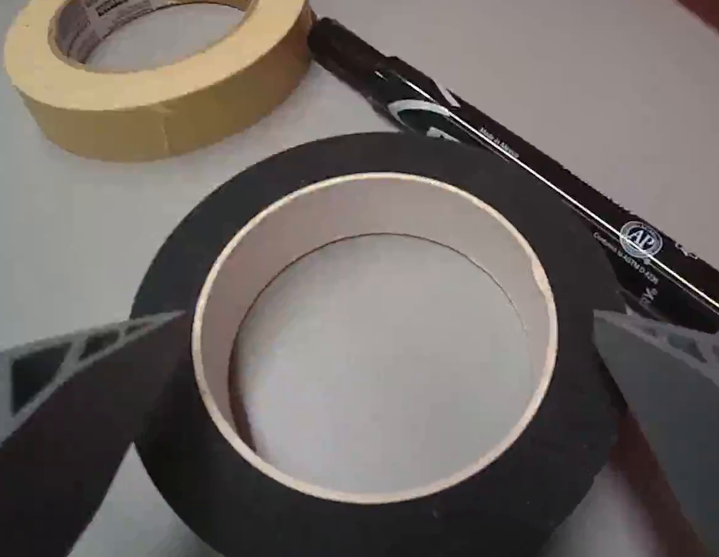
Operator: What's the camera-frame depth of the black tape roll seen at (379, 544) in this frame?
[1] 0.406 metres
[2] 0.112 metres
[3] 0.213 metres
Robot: [2] 0.112 metres
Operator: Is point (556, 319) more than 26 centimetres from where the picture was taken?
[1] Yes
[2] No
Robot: [2] No
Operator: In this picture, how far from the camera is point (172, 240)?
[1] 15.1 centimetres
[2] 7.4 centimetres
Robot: [1] 15.1 centimetres
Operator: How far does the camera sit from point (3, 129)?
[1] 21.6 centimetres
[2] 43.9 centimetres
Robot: [1] 21.6 centimetres
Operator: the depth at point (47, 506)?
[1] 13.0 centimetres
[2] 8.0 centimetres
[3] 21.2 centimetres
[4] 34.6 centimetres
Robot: [2] 8.0 centimetres
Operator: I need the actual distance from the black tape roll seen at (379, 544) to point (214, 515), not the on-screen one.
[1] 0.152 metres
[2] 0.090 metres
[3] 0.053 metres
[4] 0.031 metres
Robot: [4] 0.031 metres
